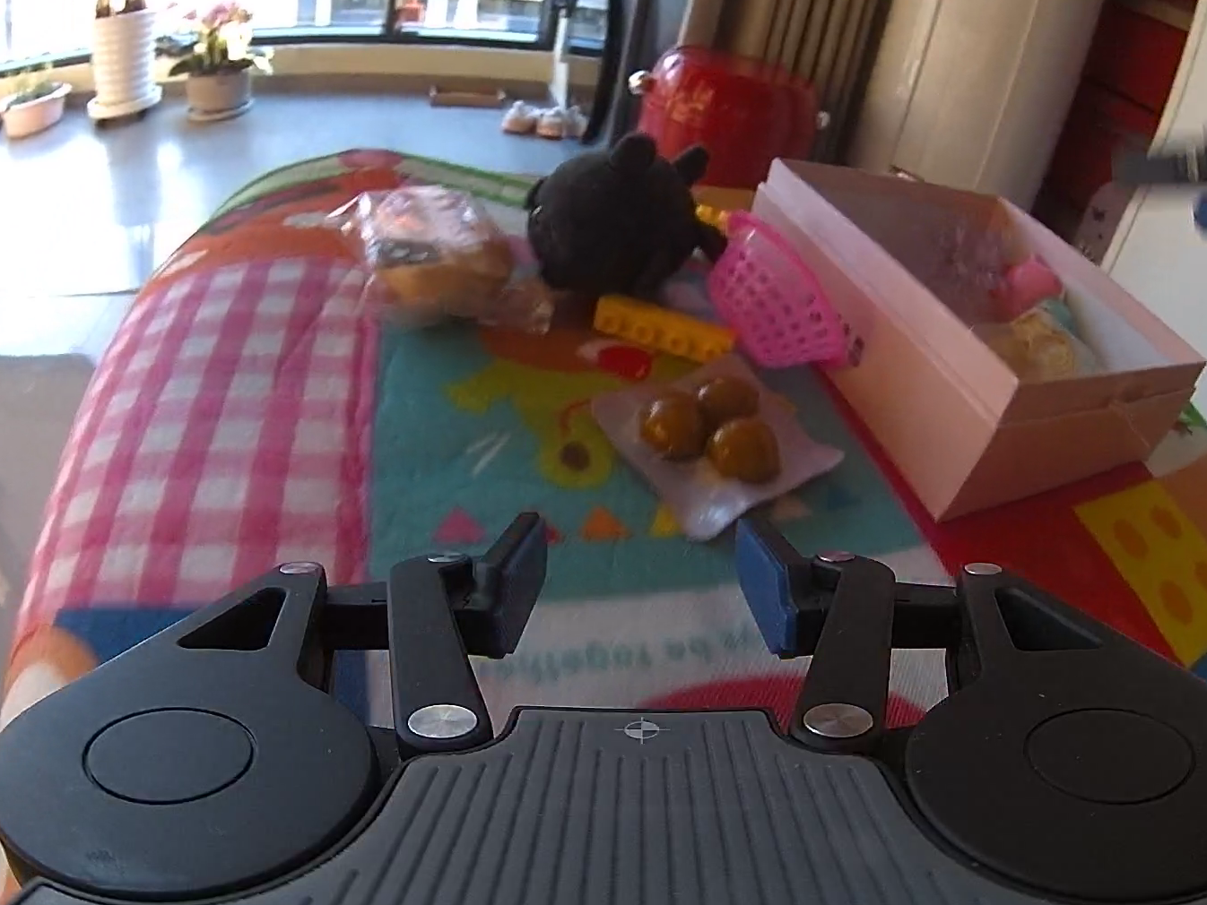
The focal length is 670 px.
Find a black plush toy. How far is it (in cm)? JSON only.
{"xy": [615, 220], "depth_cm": 28.6}
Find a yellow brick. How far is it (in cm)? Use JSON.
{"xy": [659, 327], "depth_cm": 29.0}
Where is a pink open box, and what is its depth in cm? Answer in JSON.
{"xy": [979, 347], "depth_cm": 21.5}
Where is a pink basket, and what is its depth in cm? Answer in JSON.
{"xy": [776, 303], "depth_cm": 27.3}
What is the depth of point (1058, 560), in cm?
22.7
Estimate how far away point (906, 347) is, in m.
0.25
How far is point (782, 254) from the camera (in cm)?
26.7
